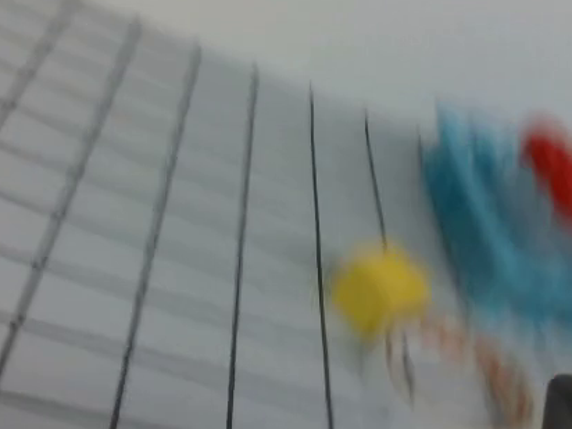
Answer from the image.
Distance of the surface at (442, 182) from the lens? Somewhere near 58.2 cm.
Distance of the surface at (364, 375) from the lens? Somewhere near 40.6 cm.
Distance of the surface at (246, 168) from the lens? Somewhere near 52.1 cm.
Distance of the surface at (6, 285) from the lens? Somewhere near 35.8 cm.
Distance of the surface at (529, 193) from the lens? Somewhere near 47.3 cm.
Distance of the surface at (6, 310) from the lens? Somewhere near 34.8 cm.
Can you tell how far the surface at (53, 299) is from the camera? I'd estimate 36.4 cm.
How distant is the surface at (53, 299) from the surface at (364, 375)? Around 15.0 cm, point to point.
